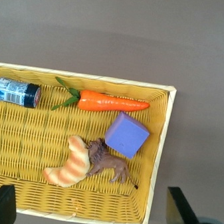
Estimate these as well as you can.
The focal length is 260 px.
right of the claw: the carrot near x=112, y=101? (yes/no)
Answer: Yes
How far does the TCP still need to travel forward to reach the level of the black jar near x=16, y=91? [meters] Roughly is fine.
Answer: 0.33 m from the fingertips.
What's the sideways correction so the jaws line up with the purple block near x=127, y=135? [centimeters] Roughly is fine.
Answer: Should be 4 cm right.
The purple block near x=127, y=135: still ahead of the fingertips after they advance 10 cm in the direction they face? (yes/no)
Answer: Yes
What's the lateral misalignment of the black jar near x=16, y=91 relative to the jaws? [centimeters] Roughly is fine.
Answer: Approximately 16 cm left.
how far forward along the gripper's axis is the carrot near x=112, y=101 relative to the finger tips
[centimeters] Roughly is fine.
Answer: Roughly 35 cm.
